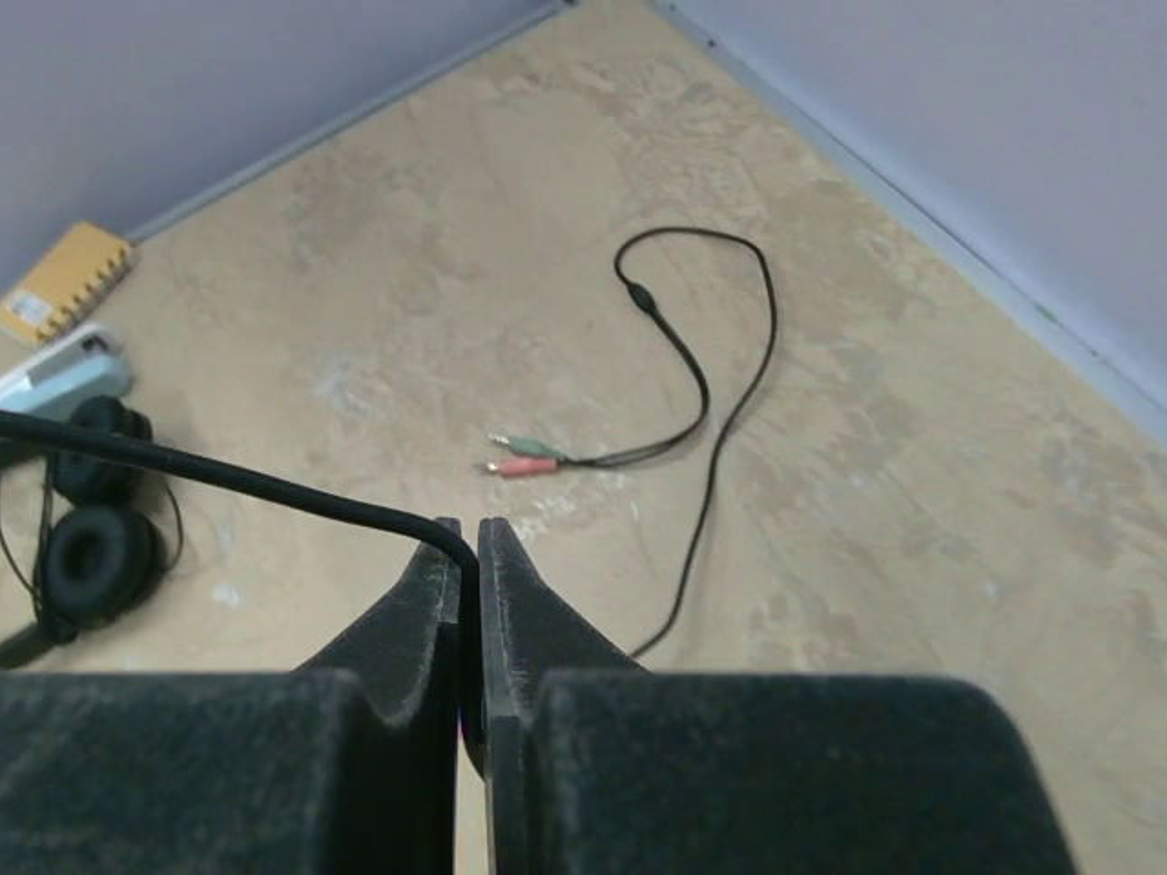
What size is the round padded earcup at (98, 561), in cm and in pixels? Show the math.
Real size ≈ 7.1 cm
Opposite edges: (51, 609), (143, 518)
Size in the image = √((143 − 51)² + (609 − 518)²) = 129 px
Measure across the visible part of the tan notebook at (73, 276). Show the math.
Real size ≈ 10.9 cm
Opposite edges: (15, 339), (112, 235)
Size in the image = √((112 − 15)² + (339 − 235)²) = 142 px
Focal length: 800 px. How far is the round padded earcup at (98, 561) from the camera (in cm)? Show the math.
Distance = focal length × real size / size in the image = 800 × 7.1 / 129 = 44.0 cm
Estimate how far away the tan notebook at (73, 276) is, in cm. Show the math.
Distance = focal length × real size / size in the image = 800 × 10.9 / 142 = 61.4 cm
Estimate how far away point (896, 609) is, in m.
0.368
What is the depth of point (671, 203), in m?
0.514
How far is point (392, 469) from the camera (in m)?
0.472
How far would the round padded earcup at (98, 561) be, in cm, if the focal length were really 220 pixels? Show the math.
Distance = focal length × real size / size in the image = 220 × 7.1 / 129 = 12.1 cm
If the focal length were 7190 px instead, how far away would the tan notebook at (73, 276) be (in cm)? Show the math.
Distance = focal length × real size / size in the image = 7190 × 10.9 / 142 = 551.9 cm
